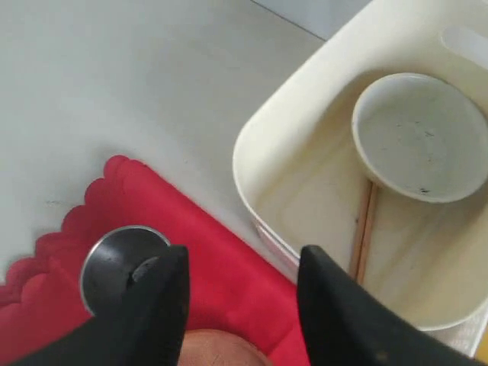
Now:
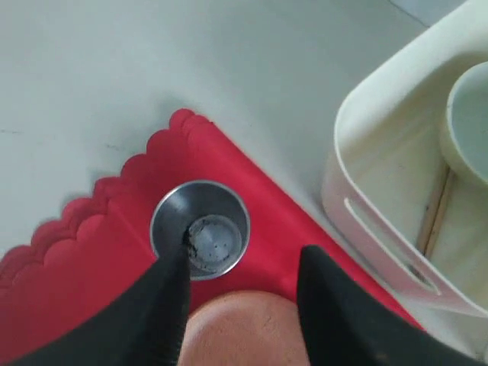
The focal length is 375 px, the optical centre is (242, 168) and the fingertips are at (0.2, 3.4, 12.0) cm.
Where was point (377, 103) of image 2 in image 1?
[285, 129]
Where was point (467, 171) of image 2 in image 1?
[379, 182]
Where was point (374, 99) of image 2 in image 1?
[279, 127]
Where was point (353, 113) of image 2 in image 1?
[258, 143]
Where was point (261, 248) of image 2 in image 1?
[202, 284]
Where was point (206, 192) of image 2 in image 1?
[137, 237]
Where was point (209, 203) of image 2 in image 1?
[145, 248]
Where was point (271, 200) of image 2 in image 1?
[209, 234]
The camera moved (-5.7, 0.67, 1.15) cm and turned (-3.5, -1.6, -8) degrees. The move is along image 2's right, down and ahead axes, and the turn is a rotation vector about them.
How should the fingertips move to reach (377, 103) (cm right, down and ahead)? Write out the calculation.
Same point in image 1: (285, 129)
Lens distortion: small
With the camera's turn undone = (285, 129) rotated by (3.5, 1.6, 8) degrees = (303, 113)
Disparity in x = 303 − 377 = -74 px
Pixels from centre = 303 − 242 = 61 px
Depth = (focal length × move right − pixels from centre × move ahead) / disparity = (375 × (-5.7) − 61 × 1.15) / (-74) = (-2137.5 − 70.15) / (-74) = -2207.65 / (-74) = 29.8 cm
Right of the camera = (x − centre x) × depth / focal length = (377 − 242) × 29.8 / 375 = 10.7 cm
Down from the camera = (y − centre y) × depth / focal length = (103 − 168) × 29.8 / 375 = -5.2 cm
Offset = (right, down, depth) − fingertips = (10.7, -5.2, 29.8) − (0.2, 3.4, 12.0) = (10.5, -8.6, 17.8) cm
If I closed now, would that point be between the fingertips? no
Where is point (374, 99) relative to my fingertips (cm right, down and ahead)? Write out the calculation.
Same point in image 1: (279, 127)
Lens distortion: small
With the camera's turn undone = (279, 127) rotated by (3.5, 1.6, 8) degrees = (297, 110)
Disparity in x = 297 − 374 = -77 px
Pixels from centre = 297 − 242 = 55 px
Depth = (focal length × move right − pixels from centre × move ahead) / disparity = (375 × (-5.7) − 55 × 1.15) / (-77) = (-2137.5 − 63.25) / (-77) = -2200.75 / (-77) = 28.6 cm
Right of the camera = (x − centre x) × depth / focal length = (374 − 242) × 28.6 / 375 = 10.1 cm
Down from the camera = (y − centre y) × depth / focal length = (99 − 168) × 28.6 / 375 = -5.3 cm
Offset = (right, down, depth) − fingertips = (10.1, -5.3, 28.6) − (0.2, 3.4, 12.0) = (9.9, -8.7, 16.6) cm
If I closed now, would that point be between the fingertips? no
